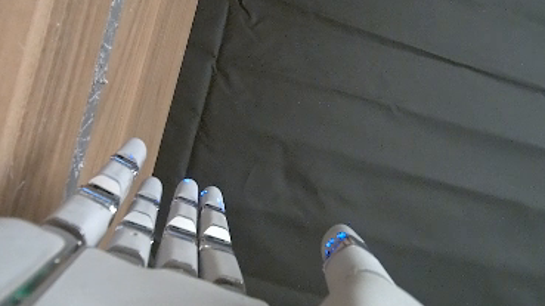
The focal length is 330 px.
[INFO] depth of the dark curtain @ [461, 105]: 55.8 cm
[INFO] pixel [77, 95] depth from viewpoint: 21.1 cm
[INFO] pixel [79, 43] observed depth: 20.0 cm
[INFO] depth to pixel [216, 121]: 50.2 cm
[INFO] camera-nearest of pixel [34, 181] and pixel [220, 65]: pixel [34, 181]
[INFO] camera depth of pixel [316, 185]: 51.5 cm
